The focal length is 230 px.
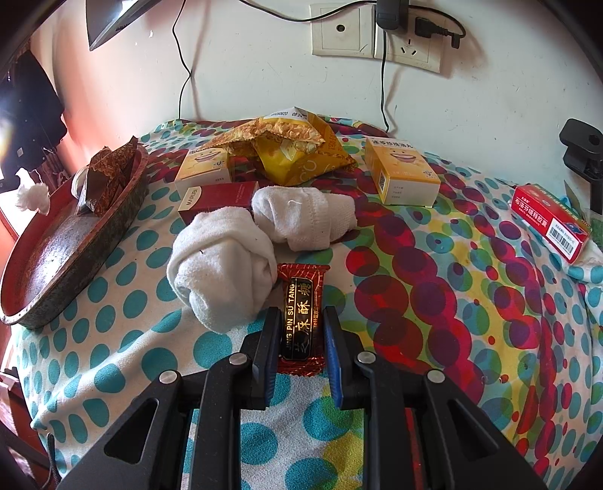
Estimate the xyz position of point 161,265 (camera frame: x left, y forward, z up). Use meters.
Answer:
(0.110, 0.160, -0.008)

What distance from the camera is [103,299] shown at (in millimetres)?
140

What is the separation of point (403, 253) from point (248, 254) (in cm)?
11.0

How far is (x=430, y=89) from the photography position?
0.203m

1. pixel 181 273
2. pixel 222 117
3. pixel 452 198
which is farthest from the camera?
pixel 222 117

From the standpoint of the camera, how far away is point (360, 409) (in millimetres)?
96

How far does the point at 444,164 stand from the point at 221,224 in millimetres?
279

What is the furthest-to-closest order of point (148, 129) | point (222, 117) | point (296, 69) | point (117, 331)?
point (148, 129) → point (222, 117) → point (296, 69) → point (117, 331)

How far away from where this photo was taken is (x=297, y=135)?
0.149 meters

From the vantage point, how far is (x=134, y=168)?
0.240 metres

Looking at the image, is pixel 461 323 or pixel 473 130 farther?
pixel 473 130

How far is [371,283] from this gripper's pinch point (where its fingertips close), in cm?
5.0

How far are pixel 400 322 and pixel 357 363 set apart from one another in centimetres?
6.2

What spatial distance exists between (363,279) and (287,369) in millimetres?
74

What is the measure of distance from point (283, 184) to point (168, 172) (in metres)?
0.171

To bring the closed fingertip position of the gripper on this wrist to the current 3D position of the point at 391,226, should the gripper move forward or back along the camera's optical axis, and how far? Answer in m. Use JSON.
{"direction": "forward", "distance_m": 0.044}

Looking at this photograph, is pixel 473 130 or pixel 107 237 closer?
pixel 107 237

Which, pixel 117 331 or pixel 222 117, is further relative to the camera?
pixel 222 117

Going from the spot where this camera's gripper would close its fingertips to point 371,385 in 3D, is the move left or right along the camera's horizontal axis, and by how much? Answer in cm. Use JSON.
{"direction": "right", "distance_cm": 2.2}

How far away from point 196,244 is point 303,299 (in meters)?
0.061

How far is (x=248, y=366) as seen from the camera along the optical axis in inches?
2.94

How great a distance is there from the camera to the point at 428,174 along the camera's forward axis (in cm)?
17.2

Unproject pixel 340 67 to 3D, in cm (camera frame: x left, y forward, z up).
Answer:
(-5.4, 23.4, 25.5)

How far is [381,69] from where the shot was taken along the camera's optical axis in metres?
0.214

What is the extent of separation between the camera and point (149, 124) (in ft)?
1.490

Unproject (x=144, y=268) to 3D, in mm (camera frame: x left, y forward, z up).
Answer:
(128, 159, -10)

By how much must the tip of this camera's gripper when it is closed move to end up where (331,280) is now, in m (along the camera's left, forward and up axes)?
(-0.018, 0.016, 0.021)
